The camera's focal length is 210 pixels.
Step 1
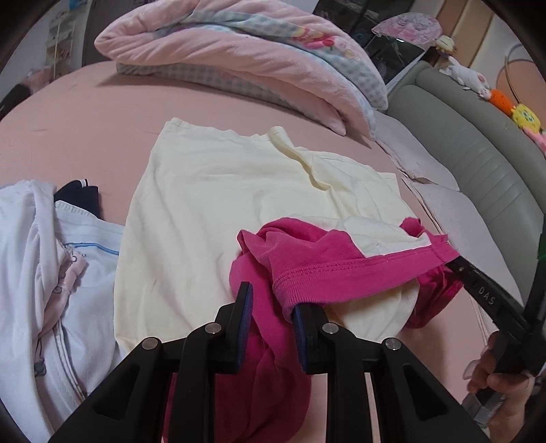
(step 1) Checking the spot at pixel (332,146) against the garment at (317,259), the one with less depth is the garment at (317,259).
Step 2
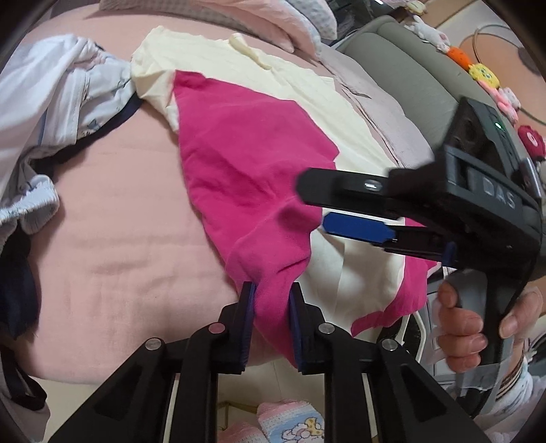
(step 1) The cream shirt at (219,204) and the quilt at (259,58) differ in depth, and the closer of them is the cream shirt.
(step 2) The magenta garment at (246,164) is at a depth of 6 inches.
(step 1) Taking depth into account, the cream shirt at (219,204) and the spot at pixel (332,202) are 7 inches apart.
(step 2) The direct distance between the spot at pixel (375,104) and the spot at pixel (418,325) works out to 32 inches.
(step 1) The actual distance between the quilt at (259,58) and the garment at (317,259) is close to 21 inches.
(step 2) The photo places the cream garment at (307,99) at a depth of 13 inches.
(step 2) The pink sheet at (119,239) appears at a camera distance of 4 inches.
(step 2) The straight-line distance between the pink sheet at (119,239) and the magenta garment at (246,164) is 4 inches.
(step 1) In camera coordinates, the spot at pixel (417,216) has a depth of 17 inches.
